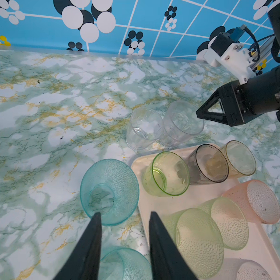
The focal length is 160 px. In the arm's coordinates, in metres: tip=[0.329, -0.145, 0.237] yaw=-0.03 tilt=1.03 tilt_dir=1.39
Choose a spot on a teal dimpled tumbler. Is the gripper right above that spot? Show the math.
Teal dimpled tumbler: at (109, 192)
Going straight down, the gripper lands at: (91, 228)
Offset right in the picture ≈ 0.029 m
Offset up in the picture ≈ 0.059 m
Picture right, in the arm's axes = (cos(yaw), sin(yaw)) = (cos(-0.03), sin(-0.03)) = (1.000, -0.030)
Picture up, in the arm's axes = (-sin(yaw), cos(yaw)) = (0.030, 1.000)
Move = offset right * picture right + offset up * picture up = 0.029 * (1.000, -0.030) + 0.059 * (0.030, 1.000) = (0.031, 0.058) m
New position = tip + move = (0.329, -0.145) + (0.031, 0.058) = (0.360, -0.087) m
Distance to move = sqrt(0.031^2 + 0.058^2) = 0.066 m
Lined up (within 0.02 m)? 0.066 >= 0.02, so no
